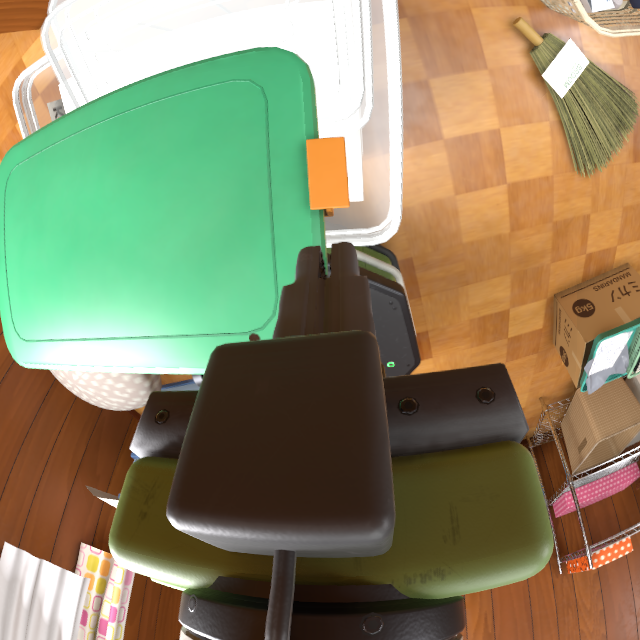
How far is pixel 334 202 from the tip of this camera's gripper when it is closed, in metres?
0.071

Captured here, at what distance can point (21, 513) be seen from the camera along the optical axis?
27.12 inches

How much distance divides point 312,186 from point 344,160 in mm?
28

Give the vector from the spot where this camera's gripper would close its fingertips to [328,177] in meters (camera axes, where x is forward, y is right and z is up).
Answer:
(0.045, 0.001, 0.069)

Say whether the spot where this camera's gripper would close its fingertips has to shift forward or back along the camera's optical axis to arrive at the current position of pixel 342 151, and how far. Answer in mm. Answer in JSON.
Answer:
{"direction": "forward", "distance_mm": 41}

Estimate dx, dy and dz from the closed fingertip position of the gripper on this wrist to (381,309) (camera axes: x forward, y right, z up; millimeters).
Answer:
(475, 115, -4)

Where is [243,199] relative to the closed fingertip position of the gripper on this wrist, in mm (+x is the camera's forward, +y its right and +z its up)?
(57, -58, 59)

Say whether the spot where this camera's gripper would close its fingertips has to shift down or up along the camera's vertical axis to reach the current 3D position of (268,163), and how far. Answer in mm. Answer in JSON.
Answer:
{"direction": "up", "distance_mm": 83}

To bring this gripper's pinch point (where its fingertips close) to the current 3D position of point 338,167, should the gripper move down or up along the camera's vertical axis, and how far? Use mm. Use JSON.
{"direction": "up", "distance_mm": 76}

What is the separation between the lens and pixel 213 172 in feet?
0.692

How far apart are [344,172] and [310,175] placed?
22 millimetres

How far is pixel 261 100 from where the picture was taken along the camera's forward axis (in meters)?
0.198

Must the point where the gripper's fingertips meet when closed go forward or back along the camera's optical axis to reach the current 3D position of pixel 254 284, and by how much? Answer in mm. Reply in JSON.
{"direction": "forward", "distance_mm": 68}

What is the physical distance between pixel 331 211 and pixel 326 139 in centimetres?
5.1

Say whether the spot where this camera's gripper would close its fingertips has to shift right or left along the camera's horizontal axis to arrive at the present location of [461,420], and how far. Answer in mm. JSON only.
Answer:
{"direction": "right", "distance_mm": 24}

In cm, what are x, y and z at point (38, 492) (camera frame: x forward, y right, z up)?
(79.9, -107.8, -66.0)

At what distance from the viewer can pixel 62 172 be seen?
217mm

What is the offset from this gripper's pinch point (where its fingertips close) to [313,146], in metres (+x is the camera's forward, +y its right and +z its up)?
(0.042, -0.009, 0.091)

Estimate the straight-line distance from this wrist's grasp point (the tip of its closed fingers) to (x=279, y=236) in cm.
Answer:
7.6

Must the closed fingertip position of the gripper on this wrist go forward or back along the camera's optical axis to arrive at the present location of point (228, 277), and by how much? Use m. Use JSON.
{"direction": "forward", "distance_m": 0.068}
